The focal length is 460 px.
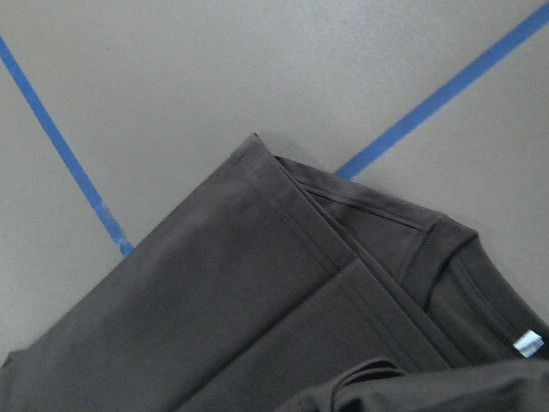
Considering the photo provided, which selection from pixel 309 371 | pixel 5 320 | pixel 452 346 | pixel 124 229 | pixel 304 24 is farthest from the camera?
pixel 5 320

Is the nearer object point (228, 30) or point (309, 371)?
point (309, 371)

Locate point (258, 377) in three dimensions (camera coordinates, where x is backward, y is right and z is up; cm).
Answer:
(-29.6, -1.0, -10.7)

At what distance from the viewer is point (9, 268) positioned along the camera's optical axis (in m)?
0.361

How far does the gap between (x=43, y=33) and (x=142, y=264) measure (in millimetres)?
204

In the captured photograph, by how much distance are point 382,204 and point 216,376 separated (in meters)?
0.154

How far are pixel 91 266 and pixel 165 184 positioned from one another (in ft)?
0.267

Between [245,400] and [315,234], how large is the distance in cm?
11.4

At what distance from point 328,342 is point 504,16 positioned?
22.3 centimetres

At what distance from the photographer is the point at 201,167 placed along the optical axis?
320mm

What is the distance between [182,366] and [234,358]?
0.038m

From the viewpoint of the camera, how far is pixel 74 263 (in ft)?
1.130

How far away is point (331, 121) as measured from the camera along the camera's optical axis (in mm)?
296

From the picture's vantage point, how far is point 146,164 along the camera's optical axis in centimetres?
33.3

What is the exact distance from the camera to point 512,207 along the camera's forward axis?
0.263 meters

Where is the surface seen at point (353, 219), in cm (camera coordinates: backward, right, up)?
(-28.5, 4.9, -0.8)

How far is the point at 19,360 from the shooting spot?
0.351m

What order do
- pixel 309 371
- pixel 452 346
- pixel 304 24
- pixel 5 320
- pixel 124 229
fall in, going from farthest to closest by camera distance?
pixel 5 320 → pixel 124 229 → pixel 304 24 → pixel 309 371 → pixel 452 346

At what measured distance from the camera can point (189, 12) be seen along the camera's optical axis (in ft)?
1.090

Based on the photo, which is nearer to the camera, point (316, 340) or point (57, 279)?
point (316, 340)

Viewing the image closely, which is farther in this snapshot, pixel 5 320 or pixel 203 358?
pixel 5 320

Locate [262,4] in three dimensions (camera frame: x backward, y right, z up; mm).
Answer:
(-317, -8, 139)

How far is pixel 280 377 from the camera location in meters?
0.291
